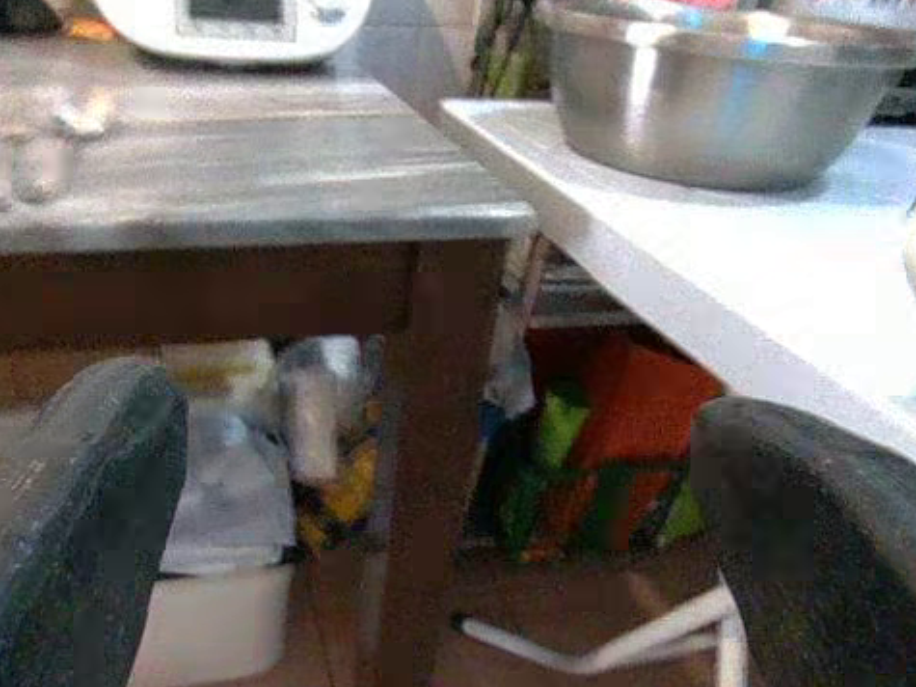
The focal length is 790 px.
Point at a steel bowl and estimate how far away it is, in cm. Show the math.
Location: (675, 93)
Opposite edges: (553, 81), (871, 112)
Size in the image = sqrt((871 - 553)^2 + (112 - 81)^2) = 320 px
Real size ≈ 22.3 cm
Depth = focal length * real size / size in the image = 790 * 22.3 / 320 = 55.1 cm
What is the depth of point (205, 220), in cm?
43.1
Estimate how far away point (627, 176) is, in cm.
58.2
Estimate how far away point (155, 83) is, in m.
0.702
